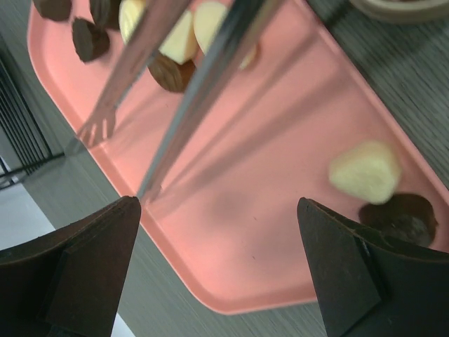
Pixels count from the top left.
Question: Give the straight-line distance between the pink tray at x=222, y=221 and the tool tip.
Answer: about 6.9 cm

